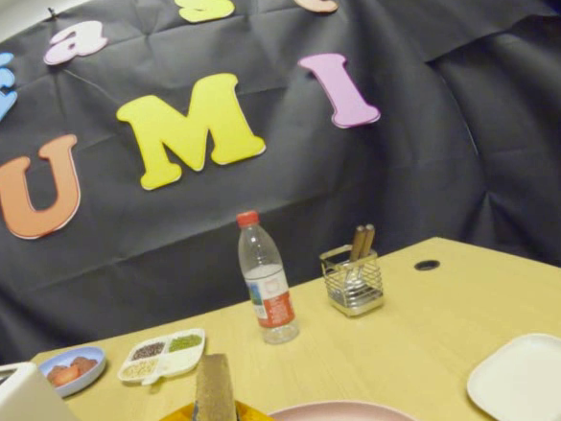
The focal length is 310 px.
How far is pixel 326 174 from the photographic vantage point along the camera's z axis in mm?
883

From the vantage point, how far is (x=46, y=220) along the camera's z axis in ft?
2.277

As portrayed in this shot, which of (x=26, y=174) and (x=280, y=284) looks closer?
(x=280, y=284)

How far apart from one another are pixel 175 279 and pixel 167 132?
1.557ft

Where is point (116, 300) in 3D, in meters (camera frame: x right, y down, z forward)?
(-0.450, 0.275, 0.731)

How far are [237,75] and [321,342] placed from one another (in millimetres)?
841

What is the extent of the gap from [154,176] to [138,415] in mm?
680

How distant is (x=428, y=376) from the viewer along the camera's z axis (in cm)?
27.1

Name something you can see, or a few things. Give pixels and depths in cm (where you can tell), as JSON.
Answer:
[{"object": "wooden table", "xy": [431, 317], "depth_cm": 40.7}, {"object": "white square tray", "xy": [535, 382]}, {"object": "divided seasoning dish", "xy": [163, 355], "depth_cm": 45.7}, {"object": "small blue bowl", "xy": [74, 368], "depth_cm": 40.9}, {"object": "water bottle", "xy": [268, 279]}]

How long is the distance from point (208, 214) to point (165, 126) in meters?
0.320

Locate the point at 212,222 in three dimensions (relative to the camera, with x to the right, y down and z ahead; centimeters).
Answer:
(-18.2, 3.6, 81.7)

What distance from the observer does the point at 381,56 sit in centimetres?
90.1

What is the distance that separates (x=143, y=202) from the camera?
2.567 feet

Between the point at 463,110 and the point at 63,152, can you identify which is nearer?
the point at 63,152

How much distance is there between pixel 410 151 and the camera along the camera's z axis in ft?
3.009

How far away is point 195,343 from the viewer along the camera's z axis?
487 mm

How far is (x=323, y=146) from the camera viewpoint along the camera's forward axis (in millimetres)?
882

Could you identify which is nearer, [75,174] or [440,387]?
[440,387]
